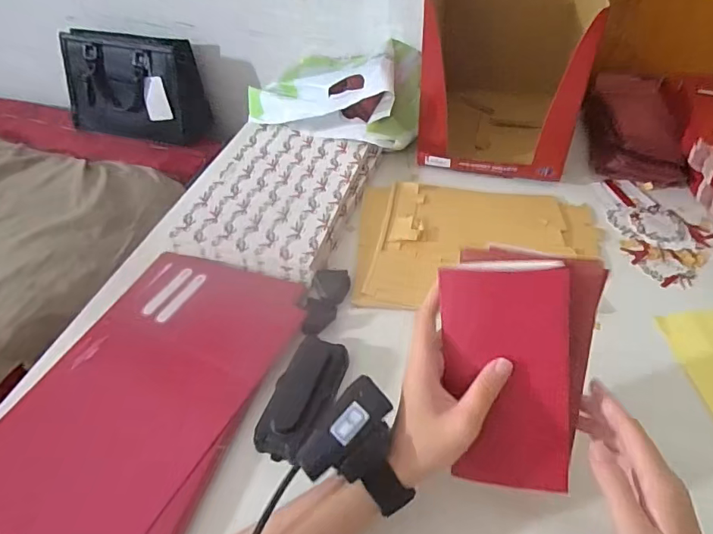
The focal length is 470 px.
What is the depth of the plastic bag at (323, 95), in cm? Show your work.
Endpoints: (247, 92), (419, 96)
Real span ~ 25.9 cm
Span in the image = sqrt((419 - 247)**2 + (96 - 92)**2) = 172 px
Depth = focal length * real span / span in the image = 470 * 25.9 / 172 = 70.8 cm
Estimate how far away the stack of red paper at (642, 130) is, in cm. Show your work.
Endpoints: (635, 75), (635, 183)
Real span ~ 16.3 cm
Span in the image = 183 - 75 = 108 px
Depth = focal length * real span / span in the image = 470 * 16.3 / 108 = 70.9 cm
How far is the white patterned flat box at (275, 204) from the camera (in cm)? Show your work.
Endpoints: (170, 249), (379, 151)
Real span ~ 30.1 cm
Span in the image = sqrt((379 - 170)**2 + (249 - 151)**2) = 231 px
Depth = focal length * real span / span in the image = 470 * 30.1 / 231 = 61.2 cm
